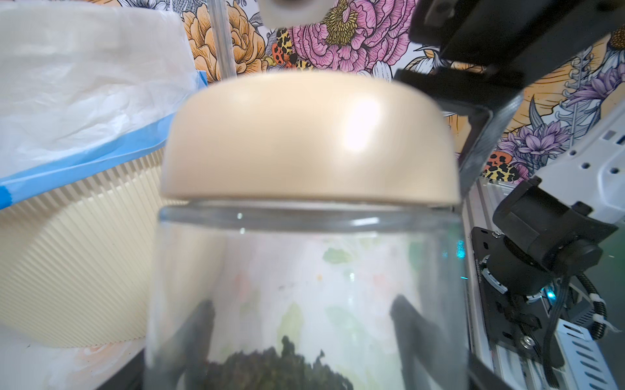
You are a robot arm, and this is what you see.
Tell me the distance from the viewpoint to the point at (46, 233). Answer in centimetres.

15.1

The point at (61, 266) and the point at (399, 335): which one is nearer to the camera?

point at (399, 335)

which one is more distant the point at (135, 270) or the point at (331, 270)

point at (135, 270)

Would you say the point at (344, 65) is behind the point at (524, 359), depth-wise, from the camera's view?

yep

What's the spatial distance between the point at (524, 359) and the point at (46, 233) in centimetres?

46.6

